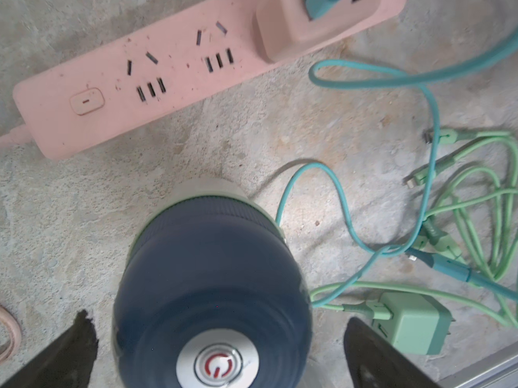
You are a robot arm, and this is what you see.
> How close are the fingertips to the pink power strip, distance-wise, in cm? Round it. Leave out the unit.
13
